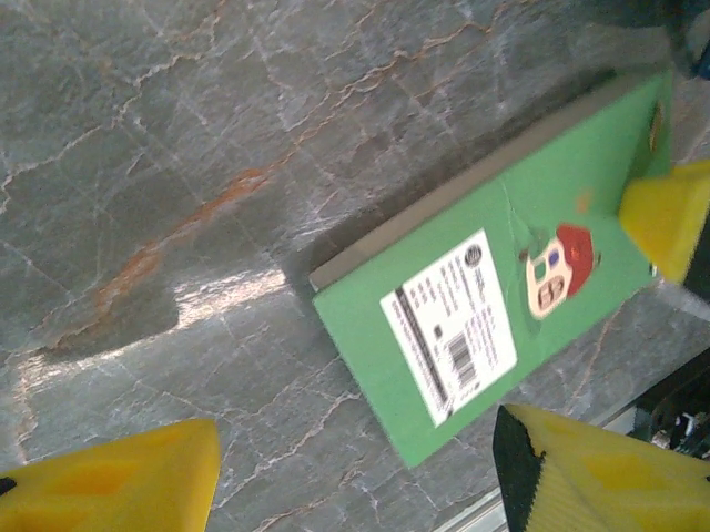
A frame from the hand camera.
**Can you tell me whether point (650, 211) or point (393, 493) is closer to the camera?
a) point (650, 211)
b) point (393, 493)**
a

**Can you tell me whether the book near (499, 300) or point (640, 347) is closer to the camera?
a) point (640, 347)
b) the book near (499, 300)**
b

**Can you tell me whether point (75, 191) or point (313, 482) is closer to the camera?
a) point (75, 191)
b) point (313, 482)**
a

**Can you tell me whether point (130, 405) or point (373, 437) is closer to the camera?
a) point (373, 437)
b) point (130, 405)**
b

